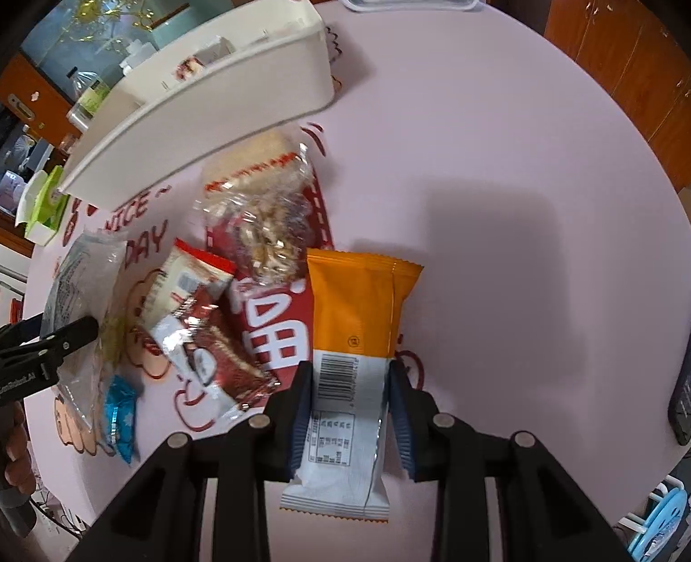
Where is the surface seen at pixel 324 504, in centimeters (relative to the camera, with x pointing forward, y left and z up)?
(8.8, 0.9, -9.4)

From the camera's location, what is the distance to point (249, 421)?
71 mm

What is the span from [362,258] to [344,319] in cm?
2.7

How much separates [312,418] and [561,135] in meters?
0.301

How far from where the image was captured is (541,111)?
186mm

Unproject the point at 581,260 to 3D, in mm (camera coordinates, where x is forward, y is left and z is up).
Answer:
(143, -167, 18)

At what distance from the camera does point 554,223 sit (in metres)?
0.154

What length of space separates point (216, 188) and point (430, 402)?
0.591 feet

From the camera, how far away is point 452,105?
19.9 cm

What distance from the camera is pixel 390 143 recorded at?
0.635ft

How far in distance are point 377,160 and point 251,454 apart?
19.4cm

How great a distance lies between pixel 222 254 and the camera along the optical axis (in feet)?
0.606

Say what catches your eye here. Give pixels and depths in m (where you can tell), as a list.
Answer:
- white organizer bin (241, 102): 0.192 m
- orange-and-white snack packet (356, 329): 0.109 m
- red-and-white wrapped bar (200, 320): 0.157 m
- clear-wrapped pale pastry (259, 202)

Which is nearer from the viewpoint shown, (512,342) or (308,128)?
(512,342)

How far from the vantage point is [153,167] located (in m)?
0.222

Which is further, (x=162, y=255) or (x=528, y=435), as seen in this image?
(x=162, y=255)

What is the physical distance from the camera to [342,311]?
4.35 inches
